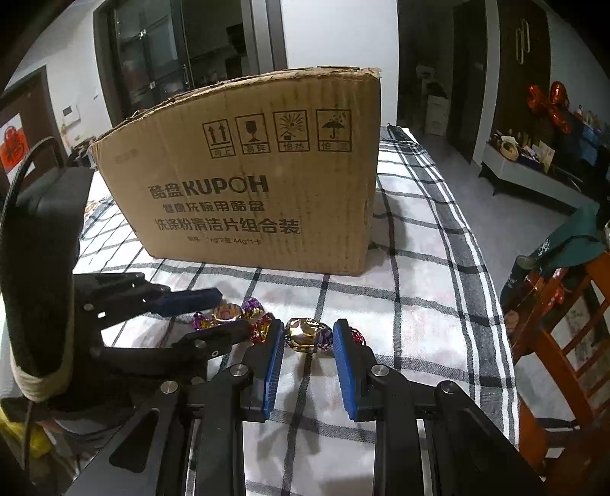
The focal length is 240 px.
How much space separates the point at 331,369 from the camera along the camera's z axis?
0.14m

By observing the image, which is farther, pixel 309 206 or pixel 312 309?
pixel 312 309

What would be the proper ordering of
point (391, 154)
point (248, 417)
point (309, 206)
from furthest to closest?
point (391, 154) → point (309, 206) → point (248, 417)

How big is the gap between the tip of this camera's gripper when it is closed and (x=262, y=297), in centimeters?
7.2

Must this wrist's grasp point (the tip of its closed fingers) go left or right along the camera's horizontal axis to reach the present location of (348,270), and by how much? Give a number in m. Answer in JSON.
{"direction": "right", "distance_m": 0.031}

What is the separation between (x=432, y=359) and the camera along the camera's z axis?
0.14 metres

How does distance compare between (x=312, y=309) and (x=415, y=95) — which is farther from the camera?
(x=415, y=95)

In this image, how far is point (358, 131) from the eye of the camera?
10.1 centimetres

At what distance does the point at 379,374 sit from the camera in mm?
76

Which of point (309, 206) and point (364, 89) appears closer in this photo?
point (364, 89)

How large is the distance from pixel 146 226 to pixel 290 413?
0.20 meters

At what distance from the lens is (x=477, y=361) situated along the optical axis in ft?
0.42

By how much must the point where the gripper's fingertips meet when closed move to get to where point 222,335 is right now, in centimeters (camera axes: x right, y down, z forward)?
(-5.5, 0.8, 0.4)

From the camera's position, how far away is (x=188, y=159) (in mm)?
126

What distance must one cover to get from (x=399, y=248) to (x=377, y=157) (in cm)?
11.6

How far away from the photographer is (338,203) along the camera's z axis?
138 mm

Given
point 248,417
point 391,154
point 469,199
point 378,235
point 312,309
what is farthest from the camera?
point 469,199

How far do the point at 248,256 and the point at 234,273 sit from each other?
0.03 meters

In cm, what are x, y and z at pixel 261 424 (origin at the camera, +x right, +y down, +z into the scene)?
(-3.0, 10.2, 12.0)

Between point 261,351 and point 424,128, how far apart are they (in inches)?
142.10

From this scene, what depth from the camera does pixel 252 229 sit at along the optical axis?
0.17 meters

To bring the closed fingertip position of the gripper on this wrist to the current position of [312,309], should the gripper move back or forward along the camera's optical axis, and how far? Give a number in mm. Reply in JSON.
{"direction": "forward", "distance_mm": 47}

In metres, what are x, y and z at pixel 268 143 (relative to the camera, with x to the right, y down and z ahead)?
(-0.022, -0.064, 0.113)

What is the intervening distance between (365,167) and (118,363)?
0.528 feet

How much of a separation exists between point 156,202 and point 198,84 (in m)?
4.05

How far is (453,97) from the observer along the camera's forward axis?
207.7cm

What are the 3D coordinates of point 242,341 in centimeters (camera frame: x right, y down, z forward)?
(-4.4, 5.2, 14.6)
